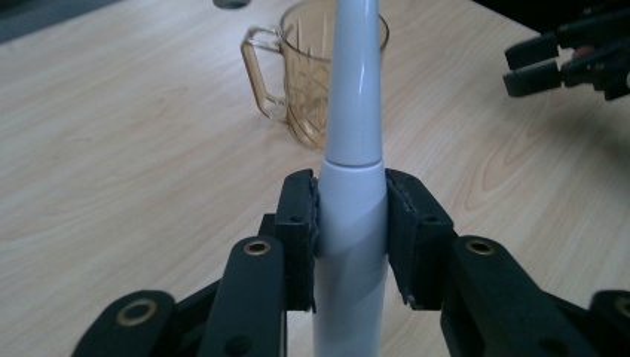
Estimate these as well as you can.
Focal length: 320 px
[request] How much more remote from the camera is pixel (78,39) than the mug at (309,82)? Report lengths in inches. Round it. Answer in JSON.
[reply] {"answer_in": 5}
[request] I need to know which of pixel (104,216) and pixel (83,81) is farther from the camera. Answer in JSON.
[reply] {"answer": "pixel (83,81)"}
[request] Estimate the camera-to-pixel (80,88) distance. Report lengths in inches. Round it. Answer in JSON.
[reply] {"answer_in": 13}
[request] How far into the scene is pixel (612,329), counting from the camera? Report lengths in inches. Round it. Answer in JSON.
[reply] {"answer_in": 2}
